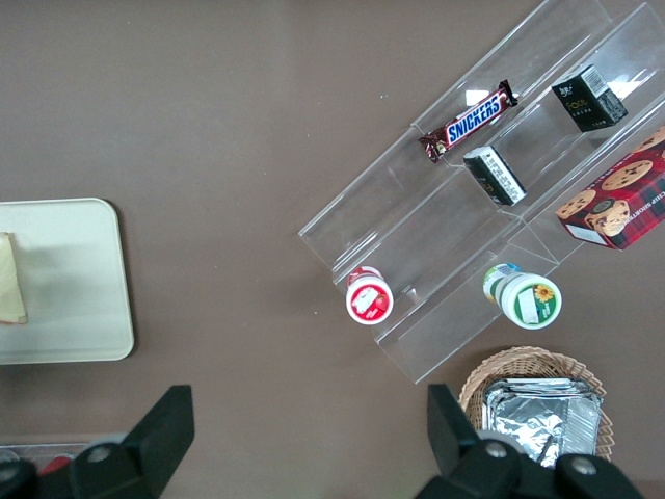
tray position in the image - (72, 281)
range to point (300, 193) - 61.8cm
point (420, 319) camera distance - 61.0cm
